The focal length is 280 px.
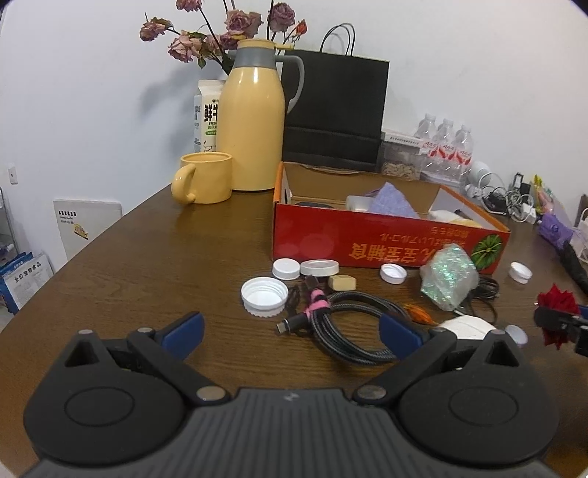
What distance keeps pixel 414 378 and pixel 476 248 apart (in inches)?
12.53

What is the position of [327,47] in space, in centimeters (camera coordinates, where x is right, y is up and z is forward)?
(9.8, 53.6, 59.8)

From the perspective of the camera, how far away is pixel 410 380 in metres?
0.064

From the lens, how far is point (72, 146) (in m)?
0.748

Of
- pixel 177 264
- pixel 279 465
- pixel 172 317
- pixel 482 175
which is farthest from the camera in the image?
pixel 482 175

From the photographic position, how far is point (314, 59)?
0.542 m

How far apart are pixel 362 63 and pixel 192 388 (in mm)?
684

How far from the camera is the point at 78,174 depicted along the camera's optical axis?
2.620 ft

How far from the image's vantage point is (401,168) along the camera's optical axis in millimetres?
620

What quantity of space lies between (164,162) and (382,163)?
646 millimetres

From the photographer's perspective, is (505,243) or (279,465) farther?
(505,243)

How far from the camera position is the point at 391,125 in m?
0.691

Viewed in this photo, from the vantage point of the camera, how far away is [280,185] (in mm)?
334

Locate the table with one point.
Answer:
(147, 265)

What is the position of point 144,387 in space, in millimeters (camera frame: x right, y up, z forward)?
(-37, -36, 55)

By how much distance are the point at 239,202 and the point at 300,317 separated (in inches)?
12.22

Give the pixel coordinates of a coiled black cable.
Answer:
(346, 331)

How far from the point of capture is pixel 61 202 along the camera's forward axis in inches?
33.19

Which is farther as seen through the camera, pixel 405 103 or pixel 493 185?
pixel 493 185
